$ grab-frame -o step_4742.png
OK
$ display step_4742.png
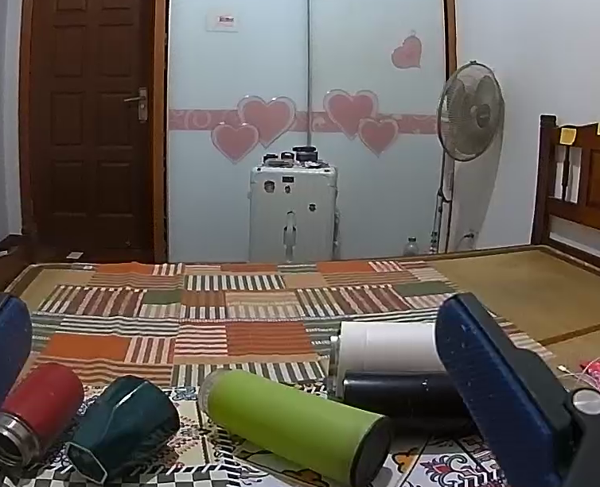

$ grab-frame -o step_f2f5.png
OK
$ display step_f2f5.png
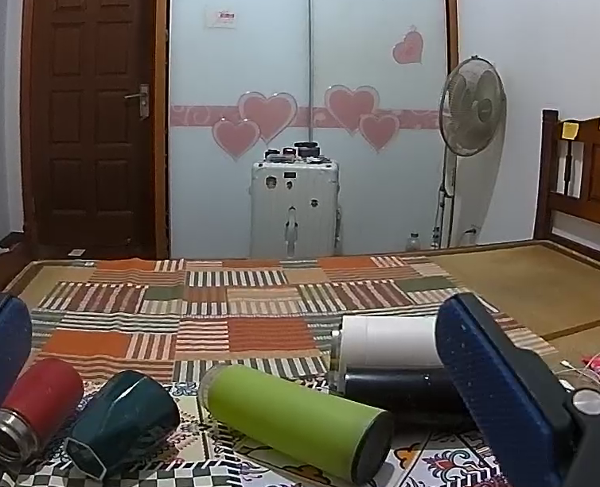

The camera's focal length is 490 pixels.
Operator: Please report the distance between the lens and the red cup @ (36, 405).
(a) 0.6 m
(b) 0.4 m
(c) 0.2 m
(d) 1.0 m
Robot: (b)
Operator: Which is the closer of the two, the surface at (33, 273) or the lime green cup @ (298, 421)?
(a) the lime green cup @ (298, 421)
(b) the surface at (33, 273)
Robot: (a)
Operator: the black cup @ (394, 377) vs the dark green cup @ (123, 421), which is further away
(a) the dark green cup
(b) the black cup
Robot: (b)
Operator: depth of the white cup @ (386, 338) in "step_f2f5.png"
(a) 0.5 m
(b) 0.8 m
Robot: (a)
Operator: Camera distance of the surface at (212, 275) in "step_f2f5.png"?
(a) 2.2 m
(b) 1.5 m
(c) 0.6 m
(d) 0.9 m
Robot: (b)
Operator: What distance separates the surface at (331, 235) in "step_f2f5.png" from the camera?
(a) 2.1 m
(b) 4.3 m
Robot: (a)
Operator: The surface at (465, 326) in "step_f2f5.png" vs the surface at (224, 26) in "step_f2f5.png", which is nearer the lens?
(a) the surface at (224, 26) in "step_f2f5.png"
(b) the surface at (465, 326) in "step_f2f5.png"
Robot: (b)
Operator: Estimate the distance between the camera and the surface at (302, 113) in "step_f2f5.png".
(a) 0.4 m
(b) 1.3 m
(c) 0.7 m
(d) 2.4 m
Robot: (d)
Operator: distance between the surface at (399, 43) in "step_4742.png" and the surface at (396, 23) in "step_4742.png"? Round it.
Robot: 0.1 m
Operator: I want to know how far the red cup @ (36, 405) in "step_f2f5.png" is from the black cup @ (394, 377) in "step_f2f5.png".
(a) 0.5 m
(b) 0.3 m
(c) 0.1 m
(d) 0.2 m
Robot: (b)
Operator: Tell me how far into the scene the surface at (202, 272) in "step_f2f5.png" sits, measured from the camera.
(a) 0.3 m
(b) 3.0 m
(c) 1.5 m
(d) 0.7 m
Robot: (c)
